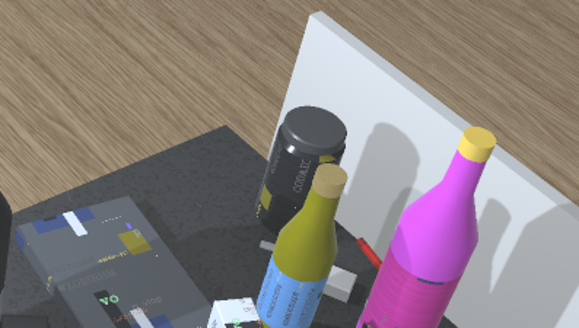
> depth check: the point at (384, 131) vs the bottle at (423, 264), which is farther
the point at (384, 131)
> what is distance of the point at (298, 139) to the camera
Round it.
134 cm
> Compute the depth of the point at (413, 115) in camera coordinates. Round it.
149 cm
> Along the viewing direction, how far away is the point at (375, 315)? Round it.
126 cm
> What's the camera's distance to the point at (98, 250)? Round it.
131 cm
